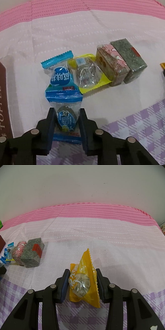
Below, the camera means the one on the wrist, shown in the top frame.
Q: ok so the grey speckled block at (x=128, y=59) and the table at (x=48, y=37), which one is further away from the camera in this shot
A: I think the table.
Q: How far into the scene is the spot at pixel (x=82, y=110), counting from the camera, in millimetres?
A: That's 111 millimetres.
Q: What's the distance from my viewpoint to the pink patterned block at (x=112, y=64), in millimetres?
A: Its depth is about 123 millimetres.
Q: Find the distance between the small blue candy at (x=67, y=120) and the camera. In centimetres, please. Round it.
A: The small blue candy at (x=67, y=120) sits about 11 centimetres away.
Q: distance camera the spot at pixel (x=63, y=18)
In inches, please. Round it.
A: About 8 inches from the camera.
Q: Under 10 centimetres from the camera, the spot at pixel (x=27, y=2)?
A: no
